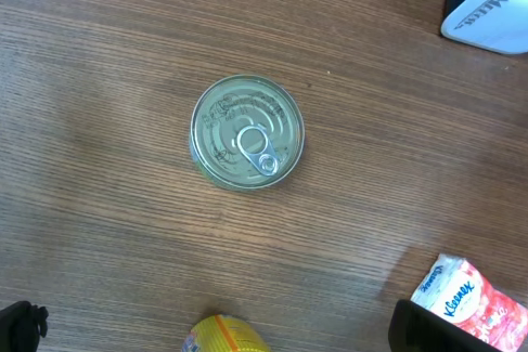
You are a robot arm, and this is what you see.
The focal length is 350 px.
- Using pixel coordinates with the origin at the top-left corner, does the round tin can at 247,133 have a smaller x value than the scanner at 507,23?
= yes
- If someone pokes the right side of the scanner at 507,23 from the camera's perspective, does it slide closer or farther with respect to the round tin can at 247,133?
= closer
- If the picture loses rows of pixels from its top, does the round tin can at 247,133 outlast the scanner at 507,23?
= yes
